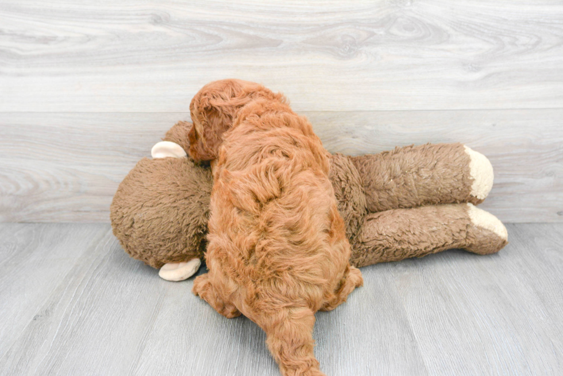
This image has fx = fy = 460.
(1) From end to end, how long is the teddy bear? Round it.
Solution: Probably 53cm.
